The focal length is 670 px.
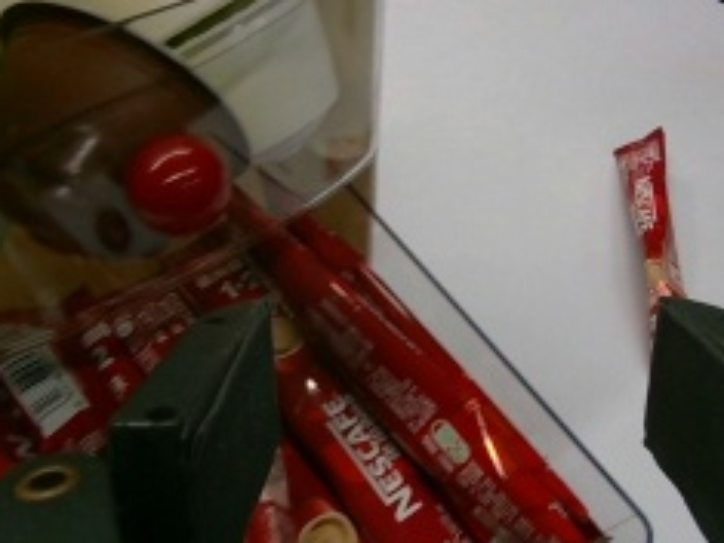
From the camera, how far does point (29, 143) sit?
0.403 feet

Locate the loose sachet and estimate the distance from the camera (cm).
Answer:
[651, 211], 29.0 cm

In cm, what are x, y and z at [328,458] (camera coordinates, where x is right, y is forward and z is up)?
(-0.9, 17.8, -5.0)

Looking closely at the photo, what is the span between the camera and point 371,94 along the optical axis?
0.167 m

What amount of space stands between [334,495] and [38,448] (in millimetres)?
74

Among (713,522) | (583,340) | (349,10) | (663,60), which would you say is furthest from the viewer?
(663,60)

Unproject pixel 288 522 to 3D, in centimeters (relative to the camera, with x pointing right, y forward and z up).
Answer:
(-1.8, 16.5, -6.2)

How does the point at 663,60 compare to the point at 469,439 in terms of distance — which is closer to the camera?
the point at 469,439

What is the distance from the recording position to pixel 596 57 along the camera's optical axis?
409 millimetres

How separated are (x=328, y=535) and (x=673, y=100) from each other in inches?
12.94

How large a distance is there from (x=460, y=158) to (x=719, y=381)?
0.272 metres

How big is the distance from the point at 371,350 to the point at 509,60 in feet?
0.923

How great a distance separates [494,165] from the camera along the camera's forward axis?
338 millimetres

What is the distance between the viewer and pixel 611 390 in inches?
9.82

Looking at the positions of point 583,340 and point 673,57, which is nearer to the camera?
point 583,340

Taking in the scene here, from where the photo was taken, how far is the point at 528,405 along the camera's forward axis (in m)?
0.185

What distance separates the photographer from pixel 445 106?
0.371 meters

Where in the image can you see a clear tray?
(620, 519)

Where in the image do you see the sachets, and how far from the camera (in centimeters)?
[377,436], 18.4 centimeters

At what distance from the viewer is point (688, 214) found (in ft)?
1.032
